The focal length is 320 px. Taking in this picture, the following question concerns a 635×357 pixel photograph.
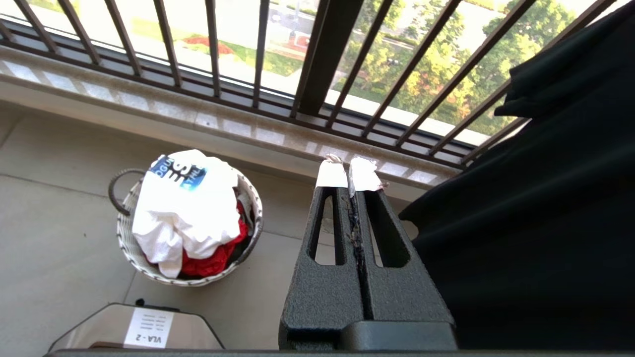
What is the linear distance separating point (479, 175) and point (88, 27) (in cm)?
111.6

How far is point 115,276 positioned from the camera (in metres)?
1.051

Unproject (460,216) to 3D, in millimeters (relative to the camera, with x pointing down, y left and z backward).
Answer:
(65, -244, -557)

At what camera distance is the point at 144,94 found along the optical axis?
1055 millimetres

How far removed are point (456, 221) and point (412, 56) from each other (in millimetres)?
446

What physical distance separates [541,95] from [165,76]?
3.357 ft

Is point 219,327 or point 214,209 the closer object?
point 214,209

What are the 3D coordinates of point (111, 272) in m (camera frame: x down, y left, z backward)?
(0.307, 0.689, -1.050)

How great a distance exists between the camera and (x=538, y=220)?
0.407 m

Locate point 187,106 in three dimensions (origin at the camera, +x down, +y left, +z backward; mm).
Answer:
(-243, 443, -1068)

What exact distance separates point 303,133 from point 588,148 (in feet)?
2.757

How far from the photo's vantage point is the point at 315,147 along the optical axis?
1.094 metres

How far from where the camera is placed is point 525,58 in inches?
29.62

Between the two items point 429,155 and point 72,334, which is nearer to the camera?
point 72,334

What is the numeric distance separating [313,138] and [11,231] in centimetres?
102.7

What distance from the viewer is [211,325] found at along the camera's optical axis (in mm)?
1076

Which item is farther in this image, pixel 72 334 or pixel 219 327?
pixel 219 327

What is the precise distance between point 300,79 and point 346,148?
302 millimetres

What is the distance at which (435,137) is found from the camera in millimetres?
1109

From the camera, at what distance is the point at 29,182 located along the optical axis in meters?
1.089

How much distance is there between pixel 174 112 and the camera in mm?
1063
